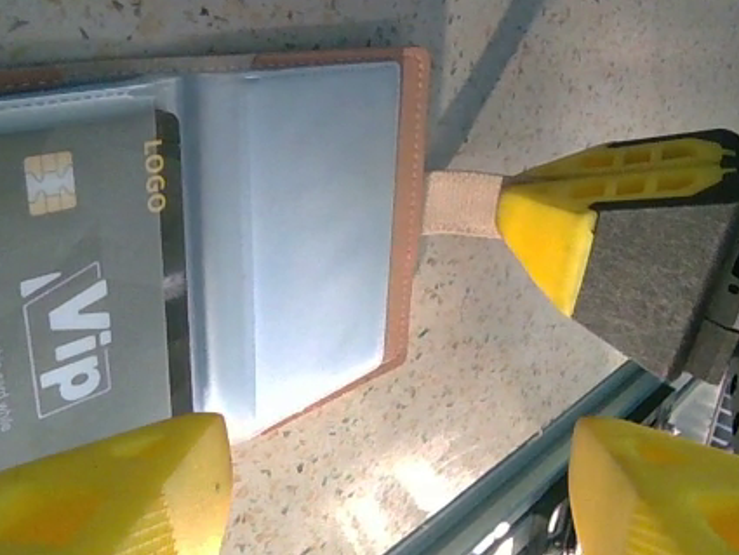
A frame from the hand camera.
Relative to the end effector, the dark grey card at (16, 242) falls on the left.
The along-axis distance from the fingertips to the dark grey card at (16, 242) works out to 3.5 centimeters.
